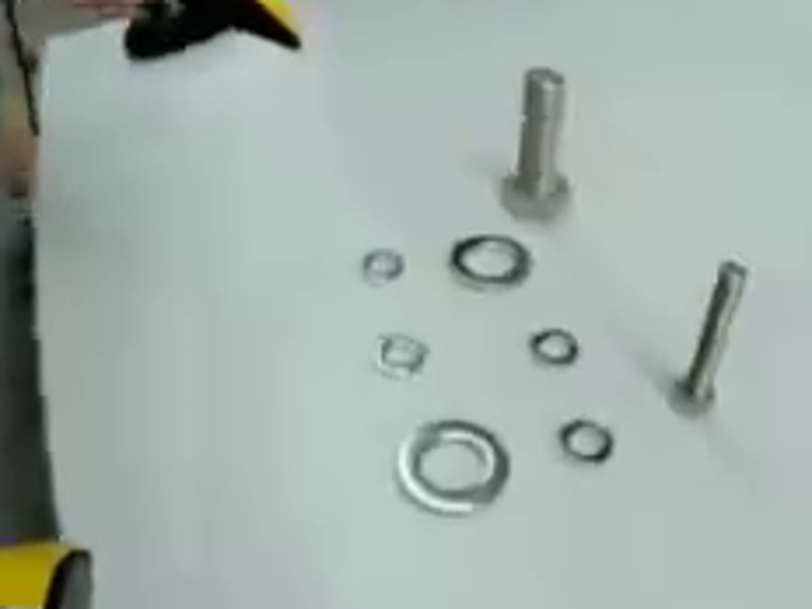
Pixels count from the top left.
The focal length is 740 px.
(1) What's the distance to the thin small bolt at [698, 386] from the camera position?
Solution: Approximately 8.9in.
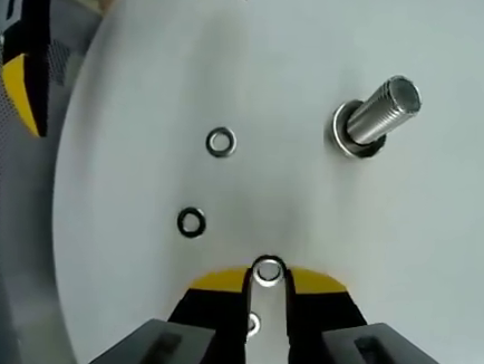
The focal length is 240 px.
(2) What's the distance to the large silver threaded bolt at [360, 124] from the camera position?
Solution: Approximately 4.5in.
